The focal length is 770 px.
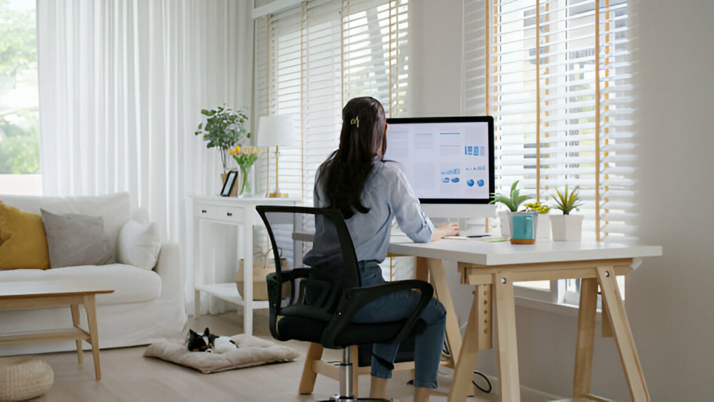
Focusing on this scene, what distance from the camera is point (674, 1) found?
2.63 meters

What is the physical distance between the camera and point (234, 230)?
17.8 ft

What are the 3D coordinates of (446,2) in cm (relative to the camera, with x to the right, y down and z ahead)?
(42, -93, 362)

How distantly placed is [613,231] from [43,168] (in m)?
3.49

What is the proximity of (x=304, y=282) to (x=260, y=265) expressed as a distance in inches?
89.2

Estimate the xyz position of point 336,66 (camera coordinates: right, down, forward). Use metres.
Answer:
(-0.12, -0.79, 4.54)

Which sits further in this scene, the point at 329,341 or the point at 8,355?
the point at 8,355

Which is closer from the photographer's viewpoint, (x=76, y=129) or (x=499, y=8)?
(x=499, y=8)

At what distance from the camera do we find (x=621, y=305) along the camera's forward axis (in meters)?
2.53

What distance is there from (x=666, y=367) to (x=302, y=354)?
1.94m

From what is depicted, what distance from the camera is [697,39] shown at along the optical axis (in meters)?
2.56

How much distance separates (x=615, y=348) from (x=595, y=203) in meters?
0.55

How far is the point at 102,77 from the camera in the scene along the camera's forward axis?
16.2 feet

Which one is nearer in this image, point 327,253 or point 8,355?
point 327,253

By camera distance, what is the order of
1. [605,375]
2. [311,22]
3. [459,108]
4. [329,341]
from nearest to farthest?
[329,341] < [605,375] < [459,108] < [311,22]

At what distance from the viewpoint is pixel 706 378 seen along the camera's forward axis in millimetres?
2539

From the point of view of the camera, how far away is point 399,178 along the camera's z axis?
2.50 m

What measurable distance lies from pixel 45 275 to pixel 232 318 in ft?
4.66

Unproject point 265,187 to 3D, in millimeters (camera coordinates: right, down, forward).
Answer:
(-631, -96, 5293)

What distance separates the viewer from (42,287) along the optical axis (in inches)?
137

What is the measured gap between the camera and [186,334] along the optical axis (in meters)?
4.36

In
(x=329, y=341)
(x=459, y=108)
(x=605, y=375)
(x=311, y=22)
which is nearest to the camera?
(x=329, y=341)

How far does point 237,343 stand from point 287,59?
77.4 inches
